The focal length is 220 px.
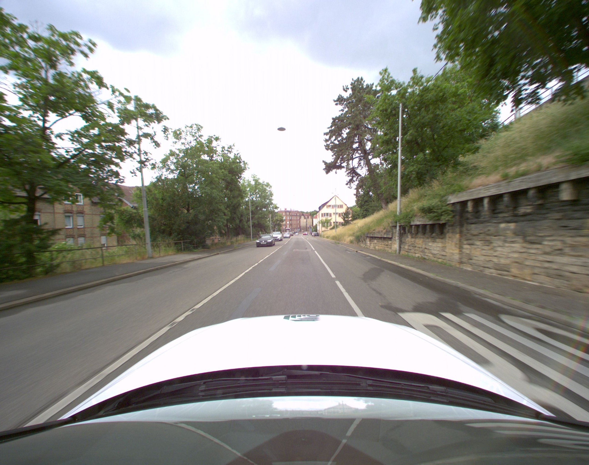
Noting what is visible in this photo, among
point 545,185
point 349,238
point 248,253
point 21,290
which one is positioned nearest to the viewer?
point 545,185

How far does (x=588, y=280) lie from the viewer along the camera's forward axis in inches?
177

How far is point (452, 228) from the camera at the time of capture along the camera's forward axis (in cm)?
838

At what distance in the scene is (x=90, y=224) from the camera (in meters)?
32.0

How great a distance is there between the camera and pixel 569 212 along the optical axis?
4.93 metres

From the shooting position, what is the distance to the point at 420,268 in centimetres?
848

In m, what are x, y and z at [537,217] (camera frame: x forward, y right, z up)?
(5.62, 6.09, 0.34)

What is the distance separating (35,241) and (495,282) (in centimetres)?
1545

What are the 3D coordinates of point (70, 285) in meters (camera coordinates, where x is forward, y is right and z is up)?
(6.71, -6.95, -1.63)

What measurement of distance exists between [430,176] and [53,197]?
62.8 ft

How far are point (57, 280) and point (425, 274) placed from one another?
12.3 metres

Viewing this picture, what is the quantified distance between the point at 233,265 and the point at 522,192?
1053 centimetres

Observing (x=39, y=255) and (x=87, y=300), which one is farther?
(x=39, y=255)

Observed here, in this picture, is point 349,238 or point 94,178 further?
point 349,238

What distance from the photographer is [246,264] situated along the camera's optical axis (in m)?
10.8

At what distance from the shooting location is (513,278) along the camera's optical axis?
239 inches

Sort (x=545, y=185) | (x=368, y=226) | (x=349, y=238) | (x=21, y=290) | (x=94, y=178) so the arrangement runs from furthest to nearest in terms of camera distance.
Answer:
(x=349, y=238) → (x=368, y=226) → (x=94, y=178) → (x=21, y=290) → (x=545, y=185)

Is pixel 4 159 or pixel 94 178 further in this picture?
pixel 94 178

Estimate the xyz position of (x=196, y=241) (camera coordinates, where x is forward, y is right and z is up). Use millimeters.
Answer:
(20433, -9472, -961)

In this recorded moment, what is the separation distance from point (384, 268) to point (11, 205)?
15.9 meters

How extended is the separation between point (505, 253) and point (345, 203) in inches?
2652

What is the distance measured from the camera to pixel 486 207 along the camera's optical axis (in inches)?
271

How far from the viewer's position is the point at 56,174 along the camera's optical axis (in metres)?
8.83
